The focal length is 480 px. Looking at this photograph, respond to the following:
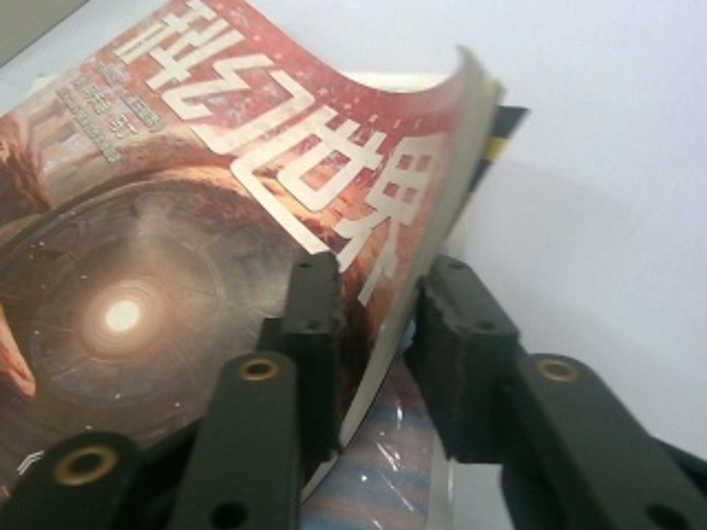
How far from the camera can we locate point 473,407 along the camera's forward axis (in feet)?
0.25

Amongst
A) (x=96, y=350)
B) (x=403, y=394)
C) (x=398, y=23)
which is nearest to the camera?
(x=403, y=394)

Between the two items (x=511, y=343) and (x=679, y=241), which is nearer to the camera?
(x=511, y=343)

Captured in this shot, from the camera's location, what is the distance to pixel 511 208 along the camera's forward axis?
6.30 inches

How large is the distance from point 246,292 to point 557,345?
0.09 m

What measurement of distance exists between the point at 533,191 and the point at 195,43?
160mm

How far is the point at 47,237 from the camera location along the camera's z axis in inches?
6.36

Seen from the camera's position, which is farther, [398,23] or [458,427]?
[398,23]

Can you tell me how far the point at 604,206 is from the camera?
157mm

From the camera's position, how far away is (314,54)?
216 mm

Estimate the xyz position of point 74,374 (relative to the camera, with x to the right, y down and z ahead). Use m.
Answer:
(-0.082, 0.032, 0.136)

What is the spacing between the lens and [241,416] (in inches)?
2.41

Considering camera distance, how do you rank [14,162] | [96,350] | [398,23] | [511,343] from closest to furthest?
[511,343] < [96,350] < [14,162] < [398,23]

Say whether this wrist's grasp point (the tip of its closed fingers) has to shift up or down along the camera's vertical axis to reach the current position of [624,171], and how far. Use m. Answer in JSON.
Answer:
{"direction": "up", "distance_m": 0.040}

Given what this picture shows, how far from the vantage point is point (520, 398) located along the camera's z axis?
0.07 m

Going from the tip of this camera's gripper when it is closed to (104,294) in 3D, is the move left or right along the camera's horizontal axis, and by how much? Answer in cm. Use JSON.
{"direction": "left", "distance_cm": 8.1}

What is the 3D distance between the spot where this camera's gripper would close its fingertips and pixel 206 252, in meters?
0.07

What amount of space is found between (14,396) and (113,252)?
51 millimetres

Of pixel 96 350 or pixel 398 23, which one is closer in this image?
pixel 96 350

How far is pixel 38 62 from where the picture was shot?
24.0cm

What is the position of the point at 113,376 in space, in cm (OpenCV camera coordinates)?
(-6.8, 3.2, 13.3)

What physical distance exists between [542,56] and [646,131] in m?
0.05

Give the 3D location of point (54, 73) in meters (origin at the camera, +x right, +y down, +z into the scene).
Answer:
(-0.149, -0.095, 0.231)

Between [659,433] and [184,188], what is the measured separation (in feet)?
0.52

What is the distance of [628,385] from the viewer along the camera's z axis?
12.7cm

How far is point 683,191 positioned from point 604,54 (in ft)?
0.24

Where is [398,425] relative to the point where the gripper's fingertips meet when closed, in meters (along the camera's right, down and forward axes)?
(0.005, 0.023, -0.018)
